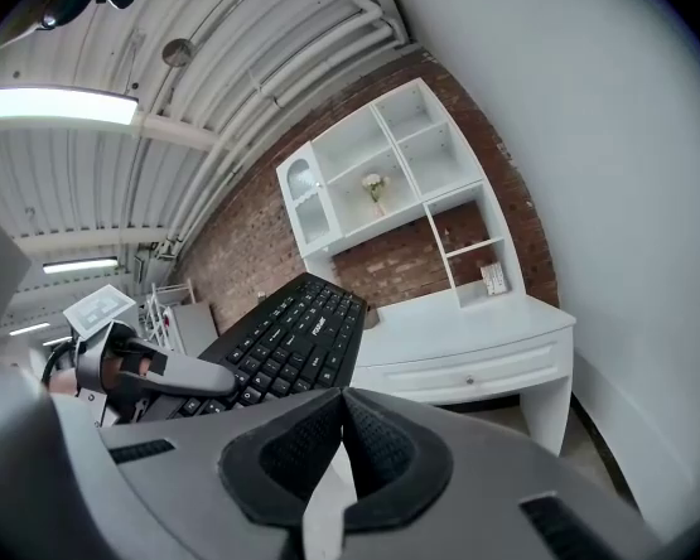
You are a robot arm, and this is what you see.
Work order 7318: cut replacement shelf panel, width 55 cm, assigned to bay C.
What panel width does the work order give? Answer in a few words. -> 55 cm
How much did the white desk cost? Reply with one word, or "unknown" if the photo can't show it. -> Unknown
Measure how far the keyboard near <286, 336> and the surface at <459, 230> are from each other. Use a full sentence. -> The direct distance between the keyboard near <286, 336> and the surface at <459, 230> works out to 112.7 cm.
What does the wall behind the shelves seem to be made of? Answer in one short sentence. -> It seems to be made of brick.
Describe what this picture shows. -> A wide-angle view from a gripper shows a black keyboard being held up in front of a white desk with a shelved hutch, set against a brick wall under a white ceiling with pipes.
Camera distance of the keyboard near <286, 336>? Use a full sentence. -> In this image, the depth of the keyboard near <286, 336> is roughly 21.9 cm.
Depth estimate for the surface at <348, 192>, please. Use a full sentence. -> The image puts the surface at <348, 192> at a depth of 116.9 cm.
